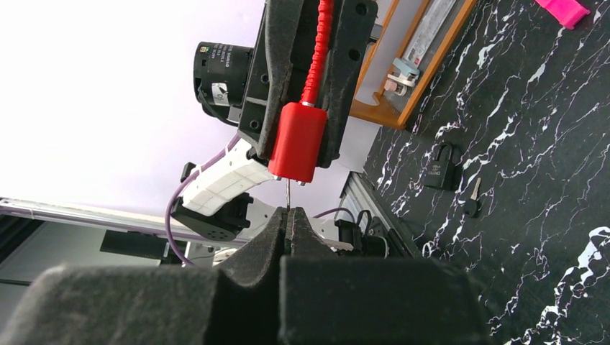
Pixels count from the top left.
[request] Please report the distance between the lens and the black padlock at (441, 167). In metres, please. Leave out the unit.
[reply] 0.547
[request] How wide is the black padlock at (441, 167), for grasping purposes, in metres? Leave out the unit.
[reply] 0.046
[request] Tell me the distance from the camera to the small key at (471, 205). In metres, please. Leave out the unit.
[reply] 0.489
